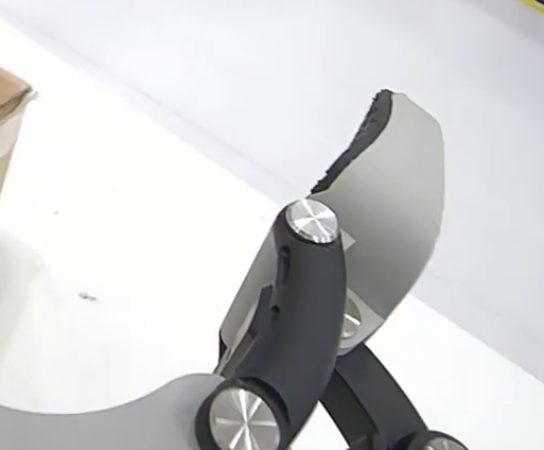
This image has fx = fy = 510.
Find the depth of the spot at pixel column 88, row 27. Report lengths in meters. Return JSON. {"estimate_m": 1.28}
How much deeper does the spot at pixel column 452, row 313 sit in the image than the spot at pixel column 68, row 80, in meters? Return JSON. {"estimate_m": 1.11}
Can you tell if the spot at pixel column 533, row 198 is closer to the camera than the spot at pixel column 511, row 291? Return JSON. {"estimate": false}
The spot at pixel column 285, row 84 and the spot at pixel column 126, row 32: which of them is farther from the lens? Return JSON. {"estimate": "spot at pixel column 285, row 84"}
How far is it from the spot at pixel column 452, row 313 over to the spot at pixel column 533, row 198, in meters? Return JSON. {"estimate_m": 0.64}
